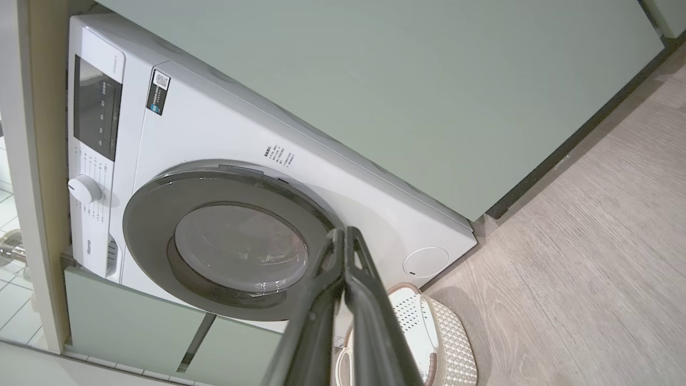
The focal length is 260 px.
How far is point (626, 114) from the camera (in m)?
0.462
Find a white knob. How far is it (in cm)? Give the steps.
Position in the image: (85, 188)
Edges: (78, 176), (90, 202)
Size in pixels = √((90 - 78)² + (202 - 176)²) = 29 px
Physical size ≈ 5.5 cm
Distance = focal length · physical size / size in pixels = 260 · 5.5 / 29 = 49.3 cm
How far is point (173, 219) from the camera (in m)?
0.531
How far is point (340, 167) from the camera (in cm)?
46.6
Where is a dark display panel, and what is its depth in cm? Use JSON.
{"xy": [96, 115], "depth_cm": 42.8}
